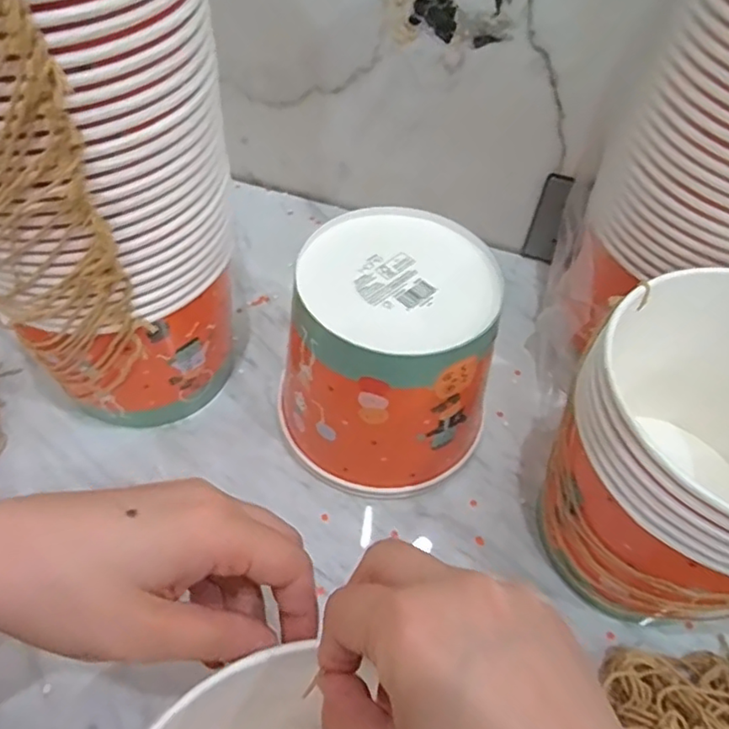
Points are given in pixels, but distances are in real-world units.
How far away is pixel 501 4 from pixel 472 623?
44.4cm

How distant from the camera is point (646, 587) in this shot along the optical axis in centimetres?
34.1

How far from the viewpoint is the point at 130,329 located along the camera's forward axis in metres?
0.350

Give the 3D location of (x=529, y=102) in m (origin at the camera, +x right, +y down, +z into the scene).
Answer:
(0.136, -0.216, 0.499)

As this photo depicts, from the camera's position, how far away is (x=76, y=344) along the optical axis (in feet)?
1.181

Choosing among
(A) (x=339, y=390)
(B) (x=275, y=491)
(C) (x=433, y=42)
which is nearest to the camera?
(A) (x=339, y=390)

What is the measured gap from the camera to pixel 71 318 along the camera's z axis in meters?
0.336

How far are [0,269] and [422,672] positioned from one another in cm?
28.1

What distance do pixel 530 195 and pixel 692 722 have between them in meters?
0.420

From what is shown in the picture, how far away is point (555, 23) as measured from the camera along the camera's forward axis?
45.0cm

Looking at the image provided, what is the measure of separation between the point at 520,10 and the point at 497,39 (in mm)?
26

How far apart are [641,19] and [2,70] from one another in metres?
0.411

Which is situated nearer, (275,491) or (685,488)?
(685,488)

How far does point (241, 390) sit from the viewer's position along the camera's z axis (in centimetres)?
48.9

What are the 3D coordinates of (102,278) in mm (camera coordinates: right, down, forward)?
(-135, -45, 313)

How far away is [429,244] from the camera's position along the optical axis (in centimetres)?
40.8

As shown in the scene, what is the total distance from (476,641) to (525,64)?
1.467ft

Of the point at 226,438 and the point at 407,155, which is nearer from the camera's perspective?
the point at 226,438

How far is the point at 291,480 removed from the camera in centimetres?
44.0

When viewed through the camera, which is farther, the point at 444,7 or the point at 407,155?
the point at 407,155

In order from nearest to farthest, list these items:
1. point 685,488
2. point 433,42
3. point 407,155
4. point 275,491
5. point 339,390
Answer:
point 685,488 < point 339,390 < point 275,491 < point 433,42 < point 407,155

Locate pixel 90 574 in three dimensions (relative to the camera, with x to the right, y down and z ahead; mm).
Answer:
(-96, 73, 212)

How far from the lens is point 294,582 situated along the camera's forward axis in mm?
254
